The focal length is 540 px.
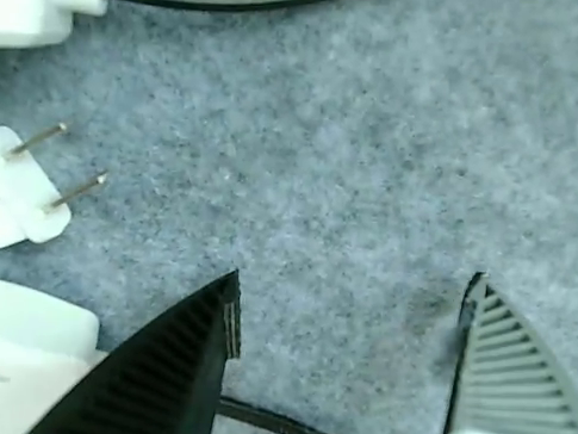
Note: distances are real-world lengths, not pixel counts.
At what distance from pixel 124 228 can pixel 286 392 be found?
62 millimetres

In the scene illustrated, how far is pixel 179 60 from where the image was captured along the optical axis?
0.12 m

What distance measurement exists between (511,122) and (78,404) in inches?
4.27

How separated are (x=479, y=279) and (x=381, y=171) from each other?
33 millimetres

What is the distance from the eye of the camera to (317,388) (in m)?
0.15

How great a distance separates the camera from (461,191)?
132 mm

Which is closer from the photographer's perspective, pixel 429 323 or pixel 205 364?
pixel 205 364

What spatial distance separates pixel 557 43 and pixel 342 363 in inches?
3.66

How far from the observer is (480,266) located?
0.453 ft

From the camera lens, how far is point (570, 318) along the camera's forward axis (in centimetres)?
14.4

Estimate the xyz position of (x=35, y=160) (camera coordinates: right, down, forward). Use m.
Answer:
(-0.059, -0.013, 0.124)

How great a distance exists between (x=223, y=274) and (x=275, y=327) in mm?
20

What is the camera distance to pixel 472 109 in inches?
4.94

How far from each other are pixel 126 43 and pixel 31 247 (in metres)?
0.06

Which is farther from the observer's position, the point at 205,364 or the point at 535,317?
the point at 535,317

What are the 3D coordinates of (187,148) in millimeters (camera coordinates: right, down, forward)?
(-24, -16, 125)

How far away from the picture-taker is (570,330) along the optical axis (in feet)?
0.48

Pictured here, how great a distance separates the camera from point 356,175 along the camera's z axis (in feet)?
0.42

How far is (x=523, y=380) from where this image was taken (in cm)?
9.4

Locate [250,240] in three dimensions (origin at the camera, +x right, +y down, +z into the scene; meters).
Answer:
(-0.009, 0.006, 0.133)
